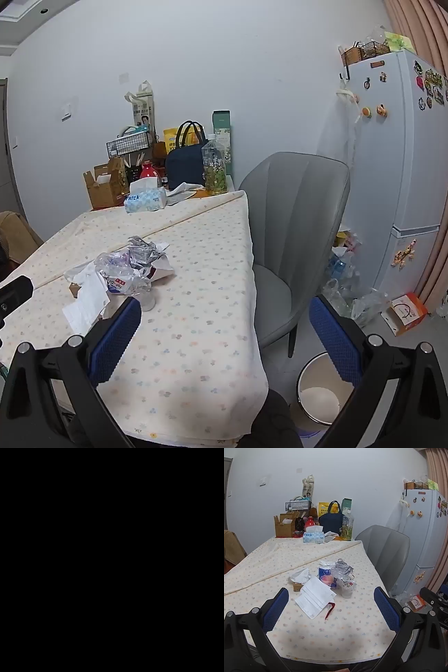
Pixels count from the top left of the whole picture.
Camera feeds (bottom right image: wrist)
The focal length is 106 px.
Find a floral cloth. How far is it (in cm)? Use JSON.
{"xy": [313, 637], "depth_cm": 18.6}
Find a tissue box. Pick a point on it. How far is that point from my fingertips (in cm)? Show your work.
Where the fingertips would meet: at (330, 586), depth ≈ 13.1 cm
Tissue box: at (313, 536), depth ≈ 64.3 cm
Forward = object depth - fingertip depth = 64.3 - 13.1 = 51.2 cm
Right of the fingertips ≈ -10.4 cm
Down from the fingertips ≈ -16.8 cm
Distance = sqrt(forward^2 + right^2 + down^2) = sqrt(51.2^2 + (-10.4)^2 + (-16.8)^2) = 54.9 cm
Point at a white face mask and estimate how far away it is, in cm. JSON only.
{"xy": [316, 597], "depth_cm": 26.9}
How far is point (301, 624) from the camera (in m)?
0.21
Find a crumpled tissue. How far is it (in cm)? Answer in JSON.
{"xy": [301, 575], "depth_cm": 32.3}
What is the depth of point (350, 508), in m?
1.08
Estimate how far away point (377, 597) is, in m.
0.10
